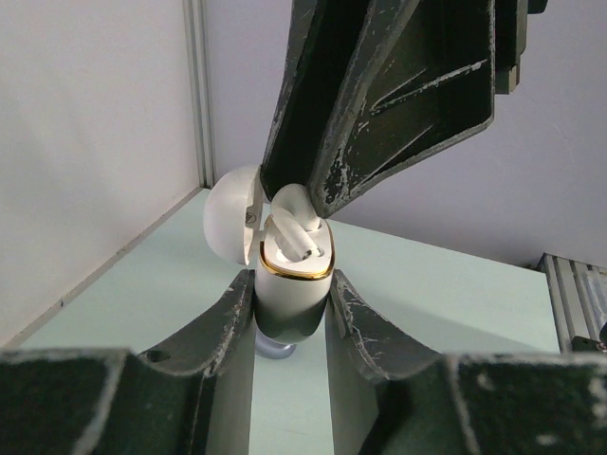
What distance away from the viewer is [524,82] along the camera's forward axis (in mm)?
646

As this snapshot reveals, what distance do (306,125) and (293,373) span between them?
1.480 feet

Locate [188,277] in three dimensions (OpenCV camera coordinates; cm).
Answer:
(-19.2, 8.3, 67.6)

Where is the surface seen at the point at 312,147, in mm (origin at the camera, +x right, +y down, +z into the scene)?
(3, -30, 152)

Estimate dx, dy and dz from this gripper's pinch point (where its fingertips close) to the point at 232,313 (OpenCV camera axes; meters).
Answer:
(-0.015, 0.002, -0.047)

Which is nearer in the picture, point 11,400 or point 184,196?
point 11,400

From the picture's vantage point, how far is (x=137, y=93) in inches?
27.03

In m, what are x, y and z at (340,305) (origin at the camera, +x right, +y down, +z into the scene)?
(0.010, 0.021, 0.109)

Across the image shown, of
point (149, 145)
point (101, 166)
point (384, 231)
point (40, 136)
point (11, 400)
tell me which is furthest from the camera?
point (384, 231)

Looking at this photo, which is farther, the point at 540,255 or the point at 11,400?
the point at 540,255

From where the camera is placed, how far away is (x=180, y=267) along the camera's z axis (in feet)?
2.272

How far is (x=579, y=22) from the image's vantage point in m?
0.584

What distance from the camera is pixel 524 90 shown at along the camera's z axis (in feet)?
2.136

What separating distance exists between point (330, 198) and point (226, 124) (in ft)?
2.600

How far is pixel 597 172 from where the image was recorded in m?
0.678

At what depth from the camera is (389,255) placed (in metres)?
0.754

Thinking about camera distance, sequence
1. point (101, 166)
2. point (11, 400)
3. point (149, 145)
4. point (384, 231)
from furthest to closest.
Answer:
1. point (384, 231)
2. point (149, 145)
3. point (101, 166)
4. point (11, 400)

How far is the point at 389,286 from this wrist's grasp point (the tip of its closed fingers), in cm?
55.9

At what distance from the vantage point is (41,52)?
0.508m

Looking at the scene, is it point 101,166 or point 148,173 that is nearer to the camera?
point 101,166

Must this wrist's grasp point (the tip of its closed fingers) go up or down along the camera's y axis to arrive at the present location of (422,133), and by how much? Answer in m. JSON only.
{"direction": "up", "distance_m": 0.054}

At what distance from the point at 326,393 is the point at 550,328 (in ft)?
1.228

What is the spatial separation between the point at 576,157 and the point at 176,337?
77.4 cm

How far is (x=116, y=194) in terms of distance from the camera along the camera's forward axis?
27.33 inches

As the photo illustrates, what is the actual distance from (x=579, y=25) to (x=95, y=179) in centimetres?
76.1

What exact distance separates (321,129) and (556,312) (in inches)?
26.36

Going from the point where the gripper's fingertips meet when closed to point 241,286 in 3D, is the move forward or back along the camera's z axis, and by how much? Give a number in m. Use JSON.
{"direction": "back", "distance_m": 0.023}
